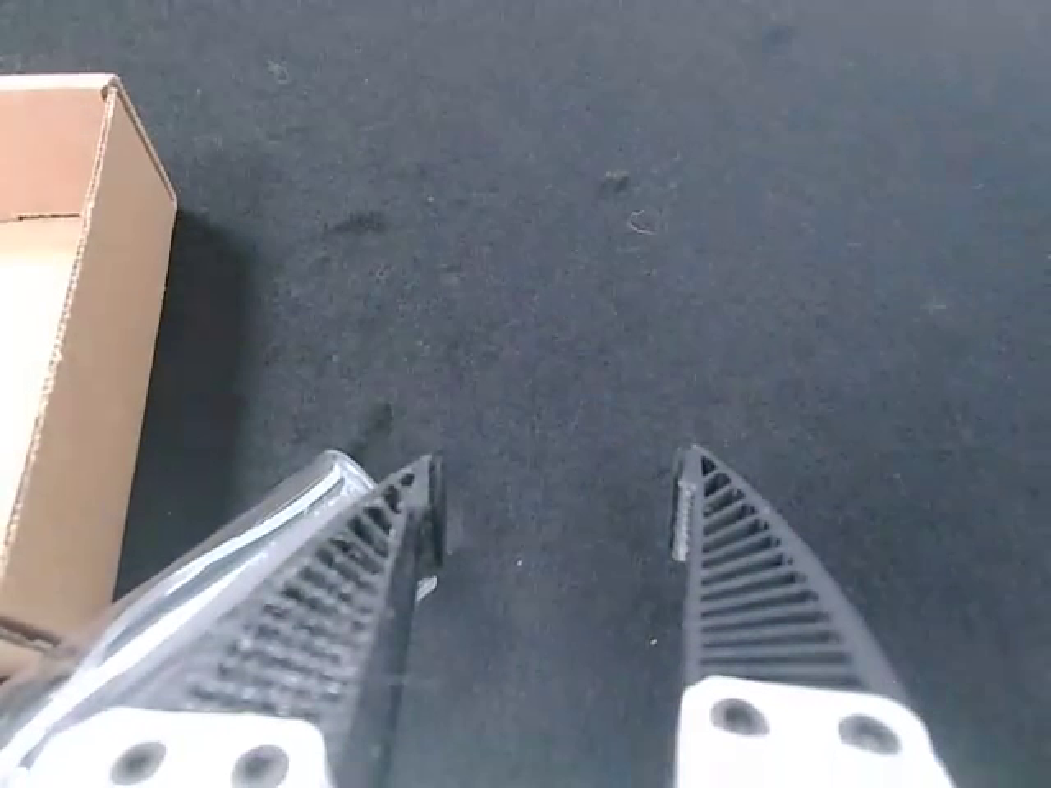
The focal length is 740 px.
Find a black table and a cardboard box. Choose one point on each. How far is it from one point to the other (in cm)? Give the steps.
Black table: at (657, 247), depth ≈ 24.5 cm
Cardboard box: at (74, 329), depth ≈ 17.2 cm
Difference across the image ≈ 15.2 cm
Depth difference = 24.5 - 17.2 = 7.3 cm
Distance = √(difference across the image² + depth difference²) = √(15.2² + 7.3²) = 16.9 cm
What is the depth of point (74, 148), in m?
0.219
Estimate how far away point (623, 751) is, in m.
0.173
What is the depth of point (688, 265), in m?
0.242
